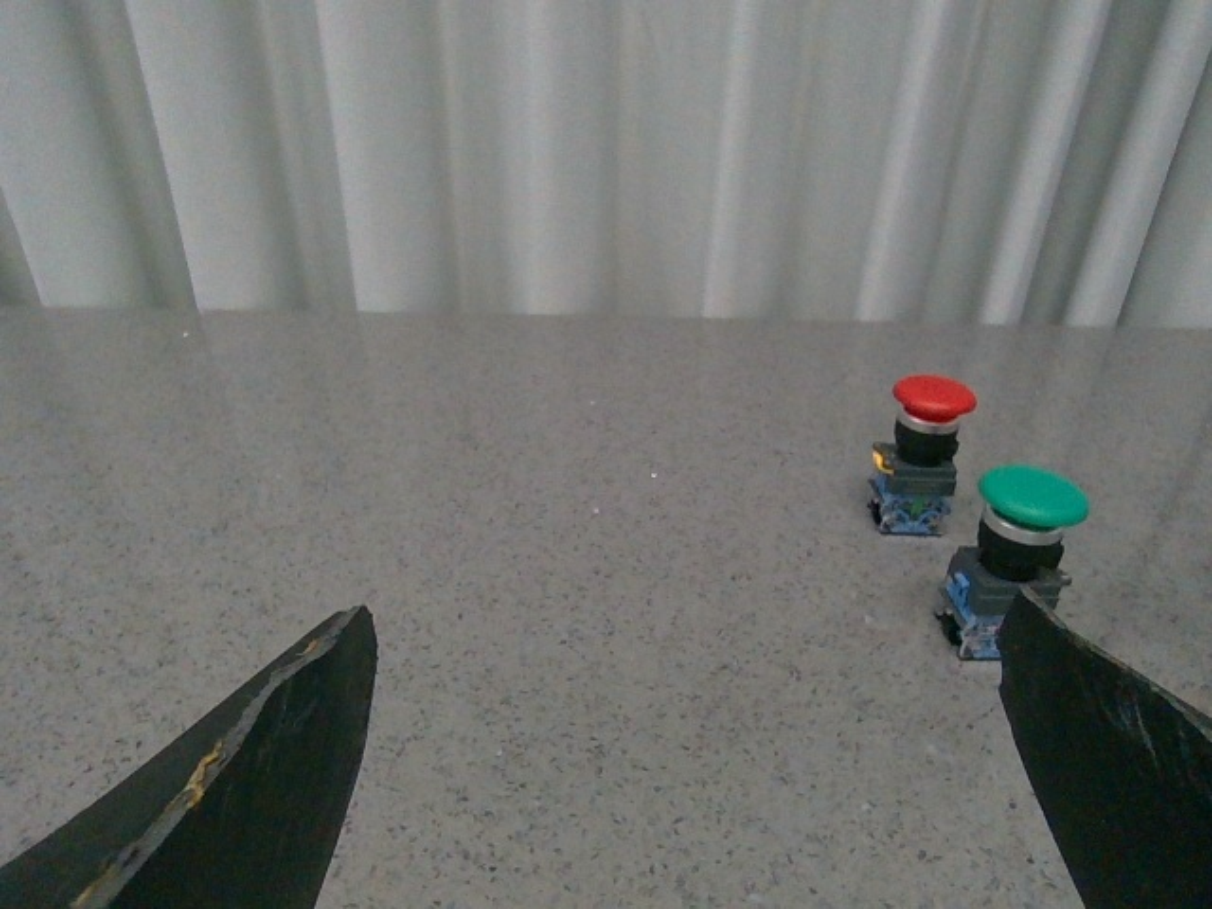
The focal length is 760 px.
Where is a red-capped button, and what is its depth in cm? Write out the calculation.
Pixel: (936, 398)
Edges: (896, 399), (976, 399)
Span in pixels = 976 − 896 = 80 px
Real span ≈ 3.7 cm
Distance = focal length × real span ÷ span in pixels = 760 × 3.7 ÷ 80 = 35.1 cm
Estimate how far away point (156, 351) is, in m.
0.61
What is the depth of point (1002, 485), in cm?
29.0
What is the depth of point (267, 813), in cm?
7.3
